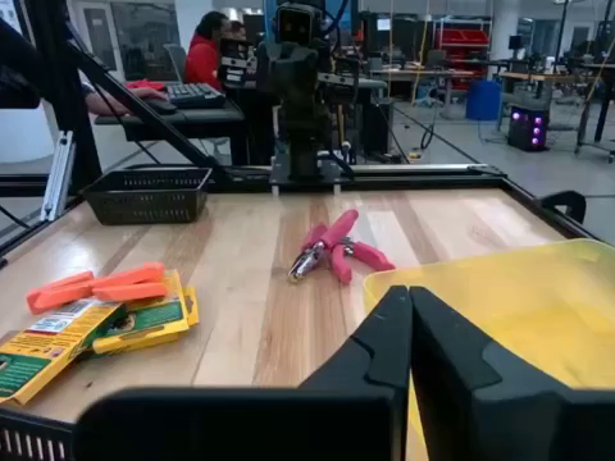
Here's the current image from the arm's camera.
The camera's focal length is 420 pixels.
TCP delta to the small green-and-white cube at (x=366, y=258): no small green-and-white cube visible
the boxes at (x=81, y=325) left or right of hand: left
